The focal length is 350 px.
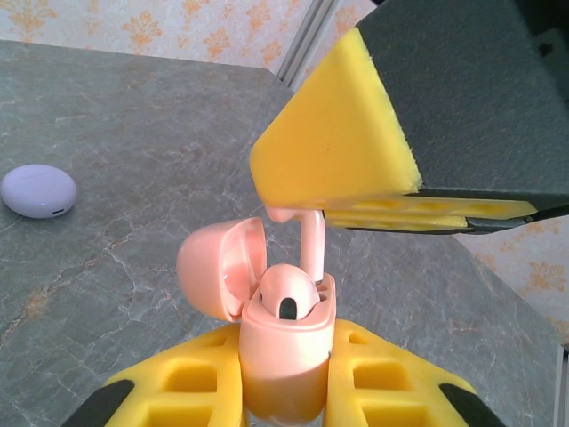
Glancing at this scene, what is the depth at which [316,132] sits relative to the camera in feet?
0.25

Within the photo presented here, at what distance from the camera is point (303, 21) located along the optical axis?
71.4 centimetres

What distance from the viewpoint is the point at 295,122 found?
0.08 metres

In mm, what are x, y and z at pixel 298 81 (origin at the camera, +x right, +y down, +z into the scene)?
(40, -296, 778)

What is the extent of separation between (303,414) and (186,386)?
0.079 ft

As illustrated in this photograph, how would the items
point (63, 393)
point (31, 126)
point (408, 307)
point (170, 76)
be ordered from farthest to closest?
1. point (170, 76)
2. point (408, 307)
3. point (31, 126)
4. point (63, 393)

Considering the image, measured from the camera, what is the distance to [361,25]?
6.8 centimetres

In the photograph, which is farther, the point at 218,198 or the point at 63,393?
the point at 218,198

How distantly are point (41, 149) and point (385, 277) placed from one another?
38.4 cm

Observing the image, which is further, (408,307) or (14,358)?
(408,307)

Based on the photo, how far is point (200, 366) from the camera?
0.223ft

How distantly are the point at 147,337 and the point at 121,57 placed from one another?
0.43 m

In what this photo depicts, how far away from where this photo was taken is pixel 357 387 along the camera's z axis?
69 millimetres

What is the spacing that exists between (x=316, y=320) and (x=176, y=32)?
23.54 inches

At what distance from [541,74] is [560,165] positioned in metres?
0.02

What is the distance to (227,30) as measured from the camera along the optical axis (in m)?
0.61

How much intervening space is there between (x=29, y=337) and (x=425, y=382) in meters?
0.24

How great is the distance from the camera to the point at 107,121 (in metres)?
0.39

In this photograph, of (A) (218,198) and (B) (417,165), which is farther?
(A) (218,198)

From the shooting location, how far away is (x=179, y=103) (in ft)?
1.58

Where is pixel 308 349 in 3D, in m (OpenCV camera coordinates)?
(0.005, 0.026, 0.066)

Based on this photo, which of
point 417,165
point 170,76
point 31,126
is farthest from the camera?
point 170,76

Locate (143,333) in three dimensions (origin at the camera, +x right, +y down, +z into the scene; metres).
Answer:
(-0.096, 0.083, 0.244)
